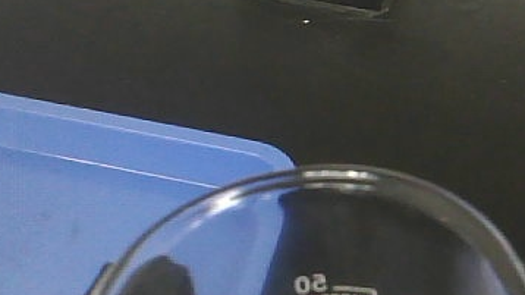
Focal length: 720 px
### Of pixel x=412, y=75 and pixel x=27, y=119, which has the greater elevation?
pixel x=27, y=119

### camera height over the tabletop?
roughly 35.9 centimeters

